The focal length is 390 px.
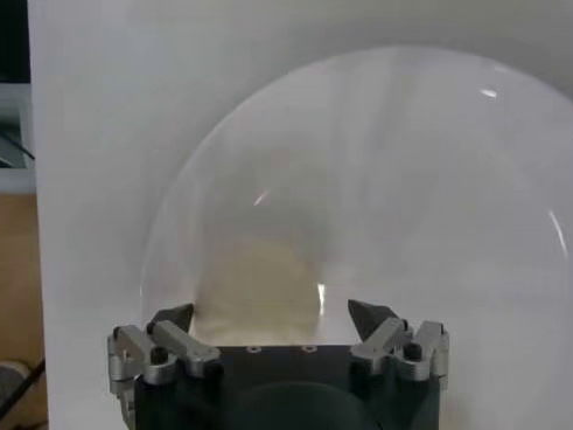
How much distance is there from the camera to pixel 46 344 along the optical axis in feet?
0.801

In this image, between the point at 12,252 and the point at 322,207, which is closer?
the point at 322,207

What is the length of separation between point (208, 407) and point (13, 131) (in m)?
0.845

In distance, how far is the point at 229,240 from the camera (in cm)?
23.4

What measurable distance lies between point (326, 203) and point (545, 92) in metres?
0.135

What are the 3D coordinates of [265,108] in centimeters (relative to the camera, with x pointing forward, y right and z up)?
(21.8, -1.2, 6.0)

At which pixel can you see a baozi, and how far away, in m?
(254,281), 0.239 m

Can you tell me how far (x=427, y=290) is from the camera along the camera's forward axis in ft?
0.827

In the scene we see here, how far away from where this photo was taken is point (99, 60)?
9.30 inches

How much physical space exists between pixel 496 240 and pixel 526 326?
0.197 feet

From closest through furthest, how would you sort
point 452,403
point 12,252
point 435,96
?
point 435,96
point 452,403
point 12,252

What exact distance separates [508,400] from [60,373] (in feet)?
0.978

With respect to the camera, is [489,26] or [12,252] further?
[12,252]

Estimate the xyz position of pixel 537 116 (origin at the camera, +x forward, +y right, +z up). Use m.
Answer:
(0.229, 0.141, 0.056)

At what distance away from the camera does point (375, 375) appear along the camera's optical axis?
151 mm

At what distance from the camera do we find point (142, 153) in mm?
241

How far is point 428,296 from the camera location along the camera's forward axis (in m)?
0.252

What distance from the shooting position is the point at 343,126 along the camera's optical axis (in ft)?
0.753
